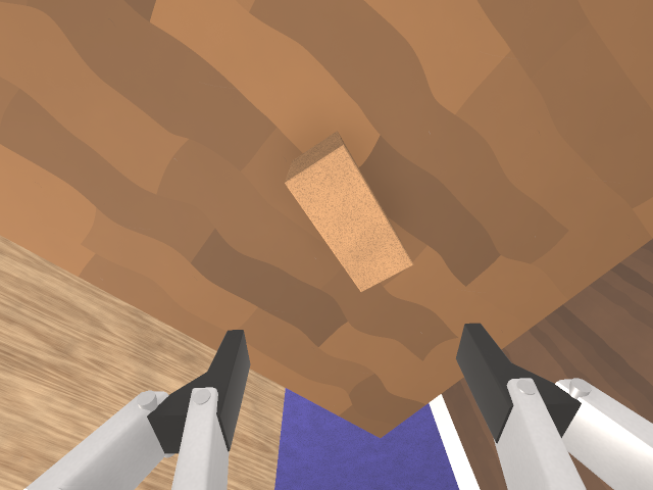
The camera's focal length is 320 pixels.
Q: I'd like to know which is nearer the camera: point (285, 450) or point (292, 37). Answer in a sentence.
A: Point (292, 37) is closer to the camera.
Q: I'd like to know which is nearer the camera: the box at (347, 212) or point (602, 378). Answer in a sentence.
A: The box at (347, 212) is closer to the camera.
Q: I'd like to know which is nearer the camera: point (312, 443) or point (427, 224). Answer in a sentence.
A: Point (427, 224) is closer to the camera.
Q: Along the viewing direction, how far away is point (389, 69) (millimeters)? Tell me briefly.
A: Roughly 247mm.
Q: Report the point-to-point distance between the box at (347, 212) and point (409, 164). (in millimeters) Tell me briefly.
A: Close to 97mm.
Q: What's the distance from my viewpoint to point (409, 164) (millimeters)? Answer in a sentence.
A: Its depth is about 279mm.
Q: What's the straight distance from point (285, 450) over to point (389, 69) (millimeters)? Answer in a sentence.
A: I get 1648mm.
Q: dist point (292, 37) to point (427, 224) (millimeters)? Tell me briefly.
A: Roughly 192mm.
